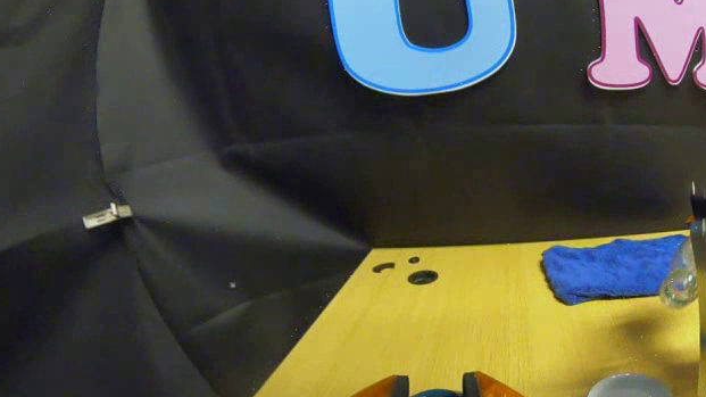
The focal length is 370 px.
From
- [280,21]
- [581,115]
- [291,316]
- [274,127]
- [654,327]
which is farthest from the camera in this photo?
[291,316]

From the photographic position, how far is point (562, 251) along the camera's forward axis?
53.7 centimetres

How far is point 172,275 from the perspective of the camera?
651 millimetres

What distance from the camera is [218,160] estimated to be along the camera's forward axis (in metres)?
0.71

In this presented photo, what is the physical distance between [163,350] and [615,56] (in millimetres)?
1011

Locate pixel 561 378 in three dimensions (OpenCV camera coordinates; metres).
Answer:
(0.220, 0.228, 0.307)

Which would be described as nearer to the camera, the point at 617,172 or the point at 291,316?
the point at 617,172

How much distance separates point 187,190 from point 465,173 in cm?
53.0

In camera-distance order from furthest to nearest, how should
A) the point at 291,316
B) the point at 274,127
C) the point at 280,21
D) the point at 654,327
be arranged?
the point at 291,316, the point at 274,127, the point at 280,21, the point at 654,327

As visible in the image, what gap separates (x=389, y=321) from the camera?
51.4cm

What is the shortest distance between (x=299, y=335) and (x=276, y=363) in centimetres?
9.8

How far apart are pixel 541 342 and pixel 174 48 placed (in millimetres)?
859

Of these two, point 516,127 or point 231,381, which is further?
point 231,381

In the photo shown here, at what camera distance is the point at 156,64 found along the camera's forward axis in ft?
2.02

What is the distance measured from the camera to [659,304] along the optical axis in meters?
0.36

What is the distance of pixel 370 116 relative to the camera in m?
0.60

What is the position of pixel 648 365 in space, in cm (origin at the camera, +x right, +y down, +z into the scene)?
(32.1, 21.7, 26.6)

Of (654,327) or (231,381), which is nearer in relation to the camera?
(654,327)

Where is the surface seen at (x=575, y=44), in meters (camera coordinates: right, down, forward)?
(0.324, -0.278, 0.435)

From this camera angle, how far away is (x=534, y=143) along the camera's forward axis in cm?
53.6

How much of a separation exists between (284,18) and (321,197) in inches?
15.17

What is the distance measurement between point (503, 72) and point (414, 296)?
43.5 centimetres

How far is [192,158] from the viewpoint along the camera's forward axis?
2.223ft
